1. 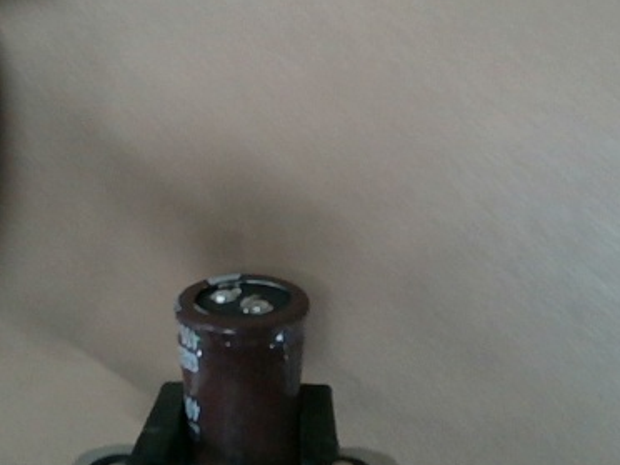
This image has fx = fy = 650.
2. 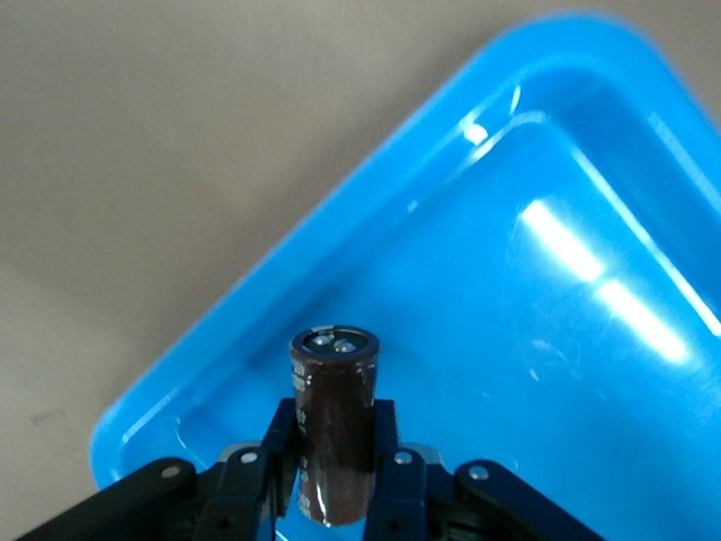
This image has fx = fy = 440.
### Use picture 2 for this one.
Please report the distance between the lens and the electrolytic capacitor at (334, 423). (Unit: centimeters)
13.5 centimetres.

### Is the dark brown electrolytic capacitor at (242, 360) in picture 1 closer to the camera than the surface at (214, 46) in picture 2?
Yes.

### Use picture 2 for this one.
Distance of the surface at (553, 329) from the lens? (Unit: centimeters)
17.7 centimetres.

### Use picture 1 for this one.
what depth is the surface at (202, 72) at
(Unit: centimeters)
15.3 centimetres.

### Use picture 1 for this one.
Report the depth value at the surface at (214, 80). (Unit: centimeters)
15.4 centimetres.

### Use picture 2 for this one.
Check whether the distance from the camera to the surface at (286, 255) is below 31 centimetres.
Yes.

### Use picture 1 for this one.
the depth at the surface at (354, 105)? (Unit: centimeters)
15.6 centimetres.

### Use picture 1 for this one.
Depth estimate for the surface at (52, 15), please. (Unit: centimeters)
14.8 centimetres.

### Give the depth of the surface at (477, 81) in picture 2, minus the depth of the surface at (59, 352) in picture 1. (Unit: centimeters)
-4.5 centimetres.

